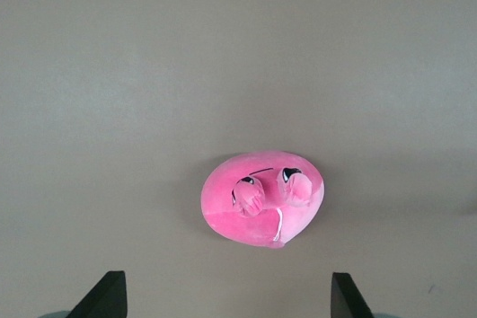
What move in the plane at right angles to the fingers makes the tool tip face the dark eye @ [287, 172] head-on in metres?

0.057 right / 0.024 up

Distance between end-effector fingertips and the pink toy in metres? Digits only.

0.292

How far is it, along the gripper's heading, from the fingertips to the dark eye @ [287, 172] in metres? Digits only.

0.291

